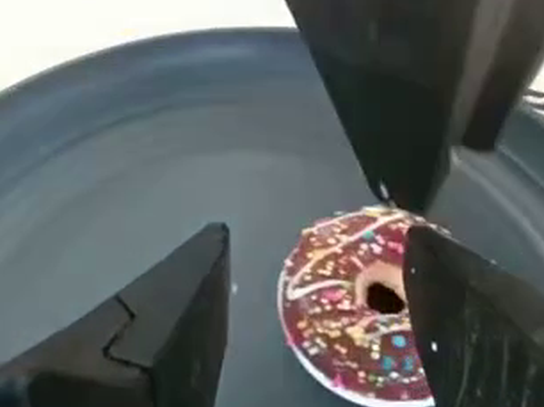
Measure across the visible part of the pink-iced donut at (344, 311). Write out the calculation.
Physical size ≈ 4.3 cm
Opposite edges: (350, 214), (356, 403)
Size in the image = √((356 - 350)² + (403 - 214)²) = 189 px
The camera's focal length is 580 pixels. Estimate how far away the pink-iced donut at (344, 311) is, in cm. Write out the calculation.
Depth = focal length · physical size / size in the image = 580 · 4.3 / 189 = 13.2 cm
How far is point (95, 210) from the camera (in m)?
0.166
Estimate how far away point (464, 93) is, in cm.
8.5
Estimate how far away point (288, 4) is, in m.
0.091
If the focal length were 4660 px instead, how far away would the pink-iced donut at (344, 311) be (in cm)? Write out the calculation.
Depth = focal length · physical size / size in the image = 4660 · 4.3 / 189 = 106.0 cm
